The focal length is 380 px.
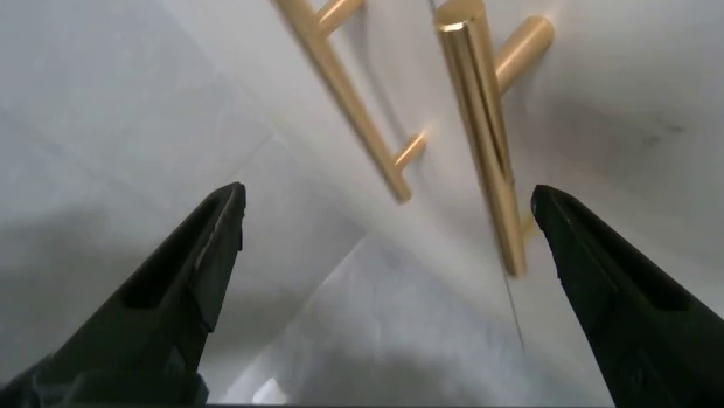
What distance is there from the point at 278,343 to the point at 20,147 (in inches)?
24.31

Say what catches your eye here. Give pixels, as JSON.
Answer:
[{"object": "brass bar handle", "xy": [482, 133]}]

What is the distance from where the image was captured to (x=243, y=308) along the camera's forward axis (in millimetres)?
771

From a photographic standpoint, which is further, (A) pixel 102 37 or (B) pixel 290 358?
(B) pixel 290 358

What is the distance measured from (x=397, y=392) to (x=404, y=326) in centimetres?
11.9

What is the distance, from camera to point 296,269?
809 millimetres

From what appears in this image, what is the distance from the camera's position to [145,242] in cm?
57.9

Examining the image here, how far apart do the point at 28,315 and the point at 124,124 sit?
0.302m

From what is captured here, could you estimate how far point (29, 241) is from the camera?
1.576 feet

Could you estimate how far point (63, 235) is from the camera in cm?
50.2

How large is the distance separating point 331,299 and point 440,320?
257 millimetres

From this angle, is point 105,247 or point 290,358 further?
point 290,358

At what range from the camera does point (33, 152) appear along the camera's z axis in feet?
1.450

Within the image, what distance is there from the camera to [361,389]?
750 mm

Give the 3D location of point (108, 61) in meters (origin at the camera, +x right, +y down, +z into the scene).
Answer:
(-0.273, -0.154, 0.416)

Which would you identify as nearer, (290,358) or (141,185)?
(141,185)

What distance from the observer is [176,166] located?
53.8 centimetres

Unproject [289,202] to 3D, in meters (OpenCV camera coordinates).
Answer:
(-0.133, -0.002, 0.715)
